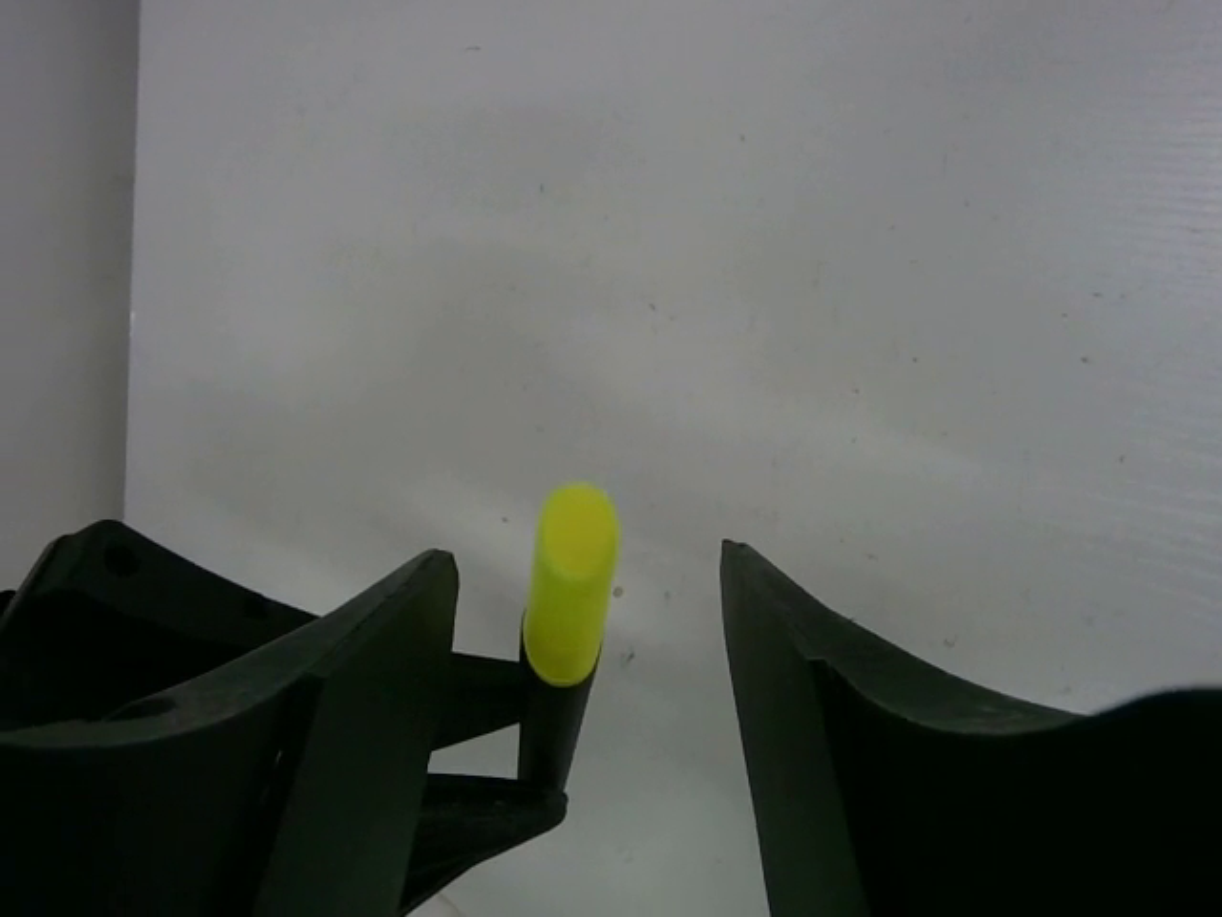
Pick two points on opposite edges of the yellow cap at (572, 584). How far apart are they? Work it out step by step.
Real size ~ 1.4 cm
Endpoints: (532, 578), (609, 590)
Apparent size = sqrt((609 - 532)**2 + (590 - 578)**2) = 78 px
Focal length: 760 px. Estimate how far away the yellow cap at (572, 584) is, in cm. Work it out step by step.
Distance = focal length * real size / apparent size = 760 * 1.4 / 78 = 13.6 cm
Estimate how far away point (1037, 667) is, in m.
0.215
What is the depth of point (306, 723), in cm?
7.7
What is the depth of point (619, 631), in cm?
31.1
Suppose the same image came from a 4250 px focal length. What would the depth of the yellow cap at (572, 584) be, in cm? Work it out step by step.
Distance = focal length * real size / apparent size = 4250 * 1.4 / 78 = 76.3 cm
